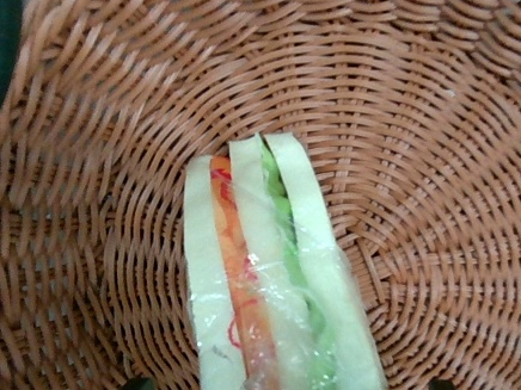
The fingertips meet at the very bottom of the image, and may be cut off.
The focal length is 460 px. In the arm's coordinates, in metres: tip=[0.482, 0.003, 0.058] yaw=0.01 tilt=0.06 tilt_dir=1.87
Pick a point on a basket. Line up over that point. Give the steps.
Basket: at (495, 106)
Spot straight below the gripper: (295, 386)
Error right in the picture ≈ 0.083 m
Error up in the picture ≈ 0.103 m
Picture right, in the arm's axes = (cos(yaw), sin(yaw)) = (cos(0.01), sin(0.01)) = (1.000, 0.010)
Picture up, in the arm's axes = (-sin(yaw), cos(yaw)) = (-0.010, 1.000)
Move = error right × picture right + error up × picture up = 0.083 × (1.000, 0.010) + 0.103 × (-0.010, 1.000) = (0.082, 0.104) m
New position = tip + move = (0.482, 0.003) + (0.082, 0.104) = (0.564, 0.107) m
Length of the move = √(0.082² + 0.104²) = 0.132 m
Lined up already (within 0.02 m)? 0.132 ≥ 0.02, so no
